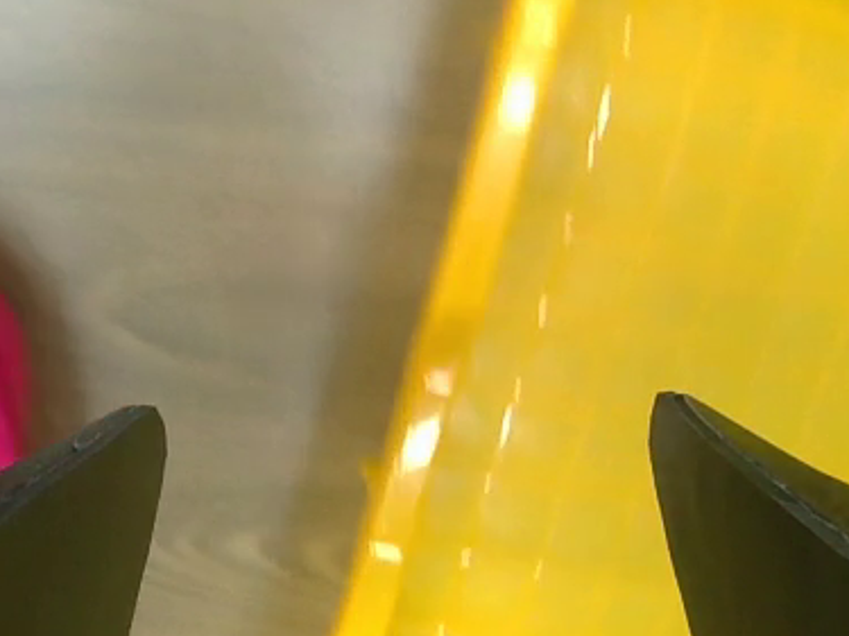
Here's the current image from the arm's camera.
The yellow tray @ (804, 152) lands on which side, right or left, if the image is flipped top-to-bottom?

right

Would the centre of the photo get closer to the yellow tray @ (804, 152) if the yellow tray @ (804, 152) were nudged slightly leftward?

yes

